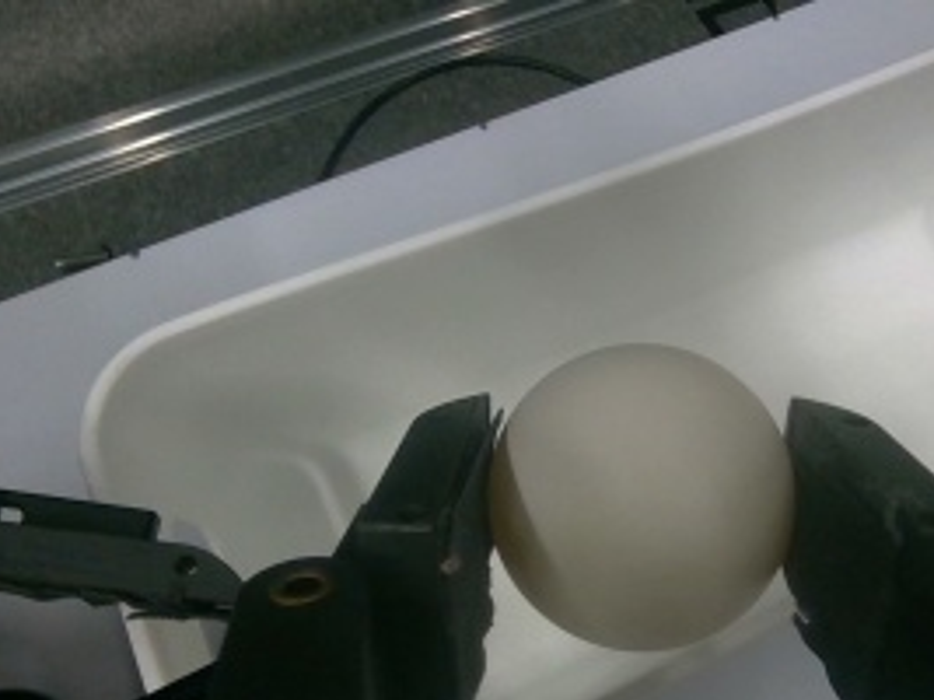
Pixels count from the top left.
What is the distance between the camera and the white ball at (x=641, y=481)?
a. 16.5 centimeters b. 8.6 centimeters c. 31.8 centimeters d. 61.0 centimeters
b.
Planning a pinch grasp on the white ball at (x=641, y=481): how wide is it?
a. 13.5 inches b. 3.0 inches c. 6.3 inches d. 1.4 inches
d.
